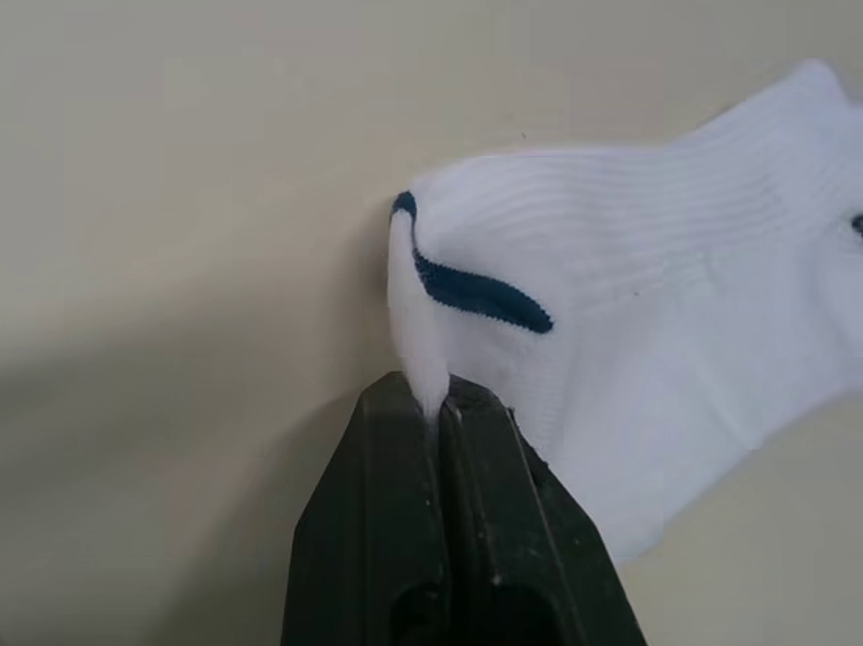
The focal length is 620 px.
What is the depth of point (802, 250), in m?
0.157
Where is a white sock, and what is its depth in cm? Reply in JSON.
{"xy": [656, 301], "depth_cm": 12.8}
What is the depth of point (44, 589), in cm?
8.0
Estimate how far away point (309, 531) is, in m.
0.062
